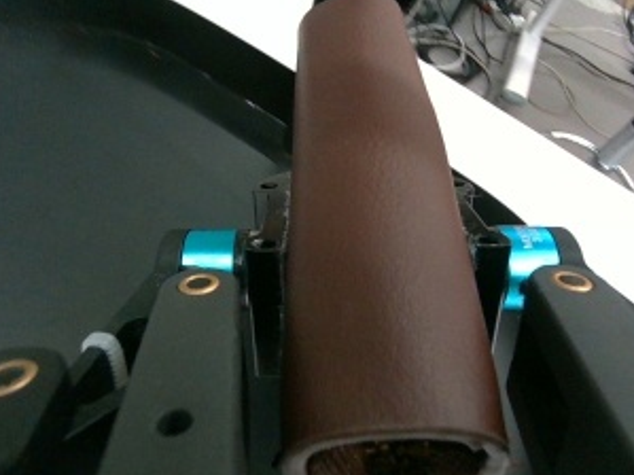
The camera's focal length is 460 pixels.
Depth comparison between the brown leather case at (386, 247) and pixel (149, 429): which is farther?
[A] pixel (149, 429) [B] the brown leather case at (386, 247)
[B]
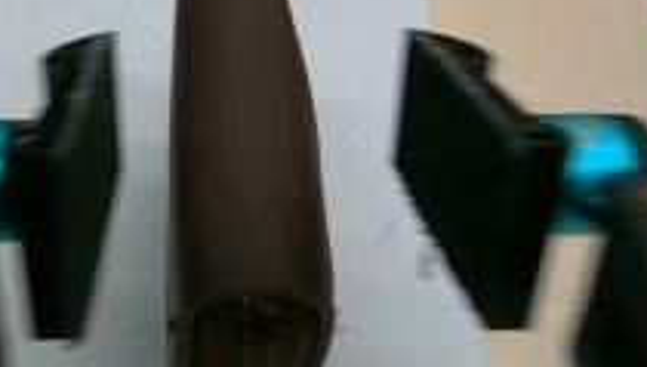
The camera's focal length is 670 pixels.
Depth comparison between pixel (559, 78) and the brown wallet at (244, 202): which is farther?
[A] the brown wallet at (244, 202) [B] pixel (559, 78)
[B]
